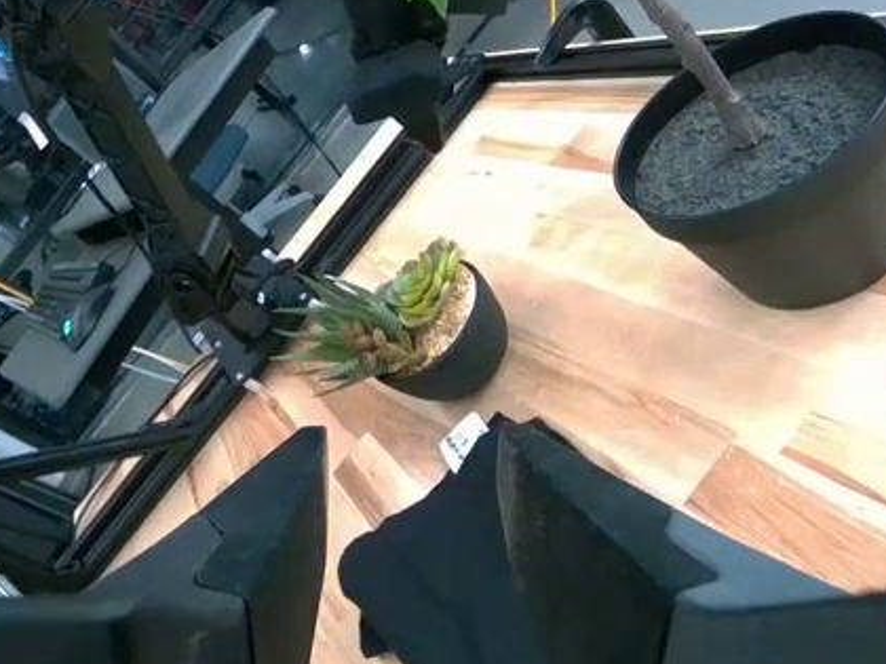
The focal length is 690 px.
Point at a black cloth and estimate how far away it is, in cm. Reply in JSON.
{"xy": [425, 574], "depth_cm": 39.3}
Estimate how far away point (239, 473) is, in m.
0.653
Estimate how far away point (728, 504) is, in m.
0.314
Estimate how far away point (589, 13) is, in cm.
62.4
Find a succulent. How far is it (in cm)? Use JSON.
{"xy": [416, 291], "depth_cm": 46.5}
